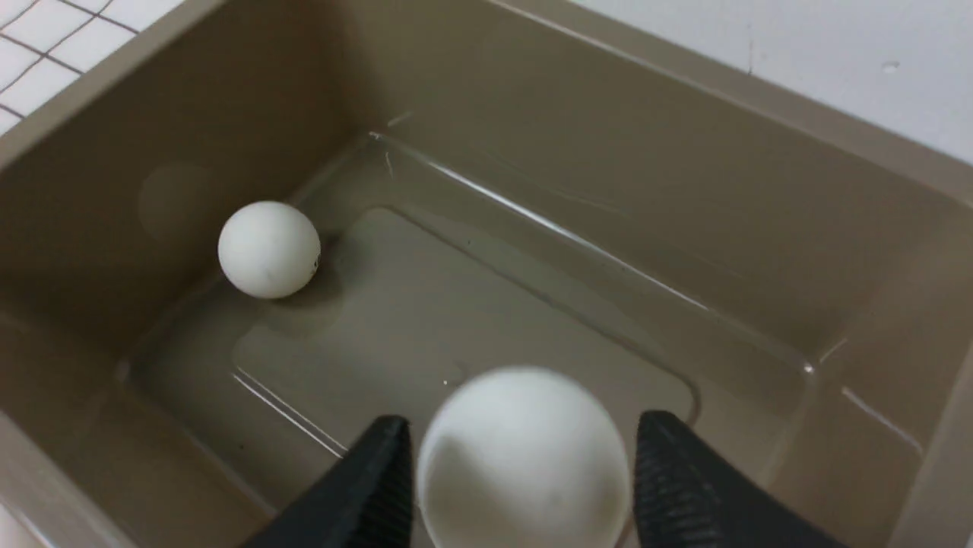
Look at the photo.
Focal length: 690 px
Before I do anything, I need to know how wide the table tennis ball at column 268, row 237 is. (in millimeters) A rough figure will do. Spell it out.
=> Forty-two millimetres
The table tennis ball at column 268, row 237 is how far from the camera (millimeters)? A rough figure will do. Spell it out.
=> Two hundred seventy-seven millimetres
